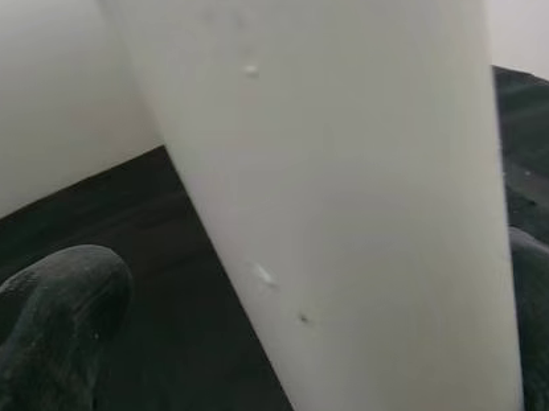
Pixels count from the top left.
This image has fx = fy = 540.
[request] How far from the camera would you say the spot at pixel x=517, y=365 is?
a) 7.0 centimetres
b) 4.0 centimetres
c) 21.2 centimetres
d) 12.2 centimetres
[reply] a)
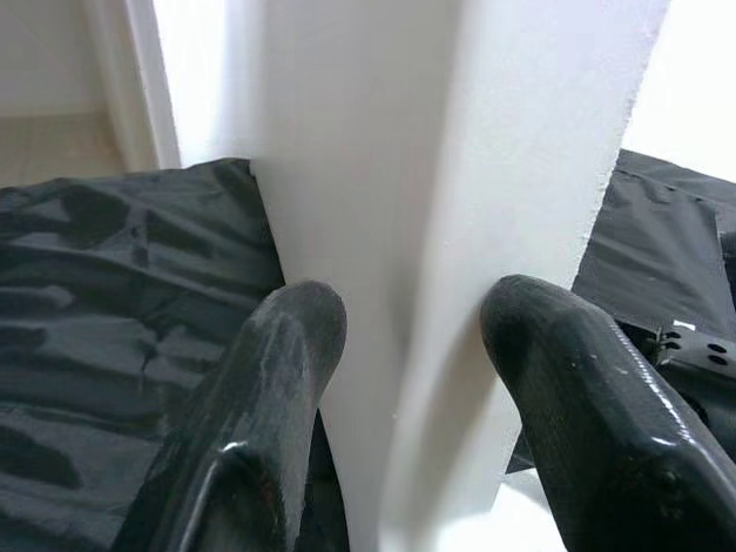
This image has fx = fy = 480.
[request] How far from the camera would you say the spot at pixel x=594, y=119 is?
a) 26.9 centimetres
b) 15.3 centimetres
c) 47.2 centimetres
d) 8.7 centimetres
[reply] d)
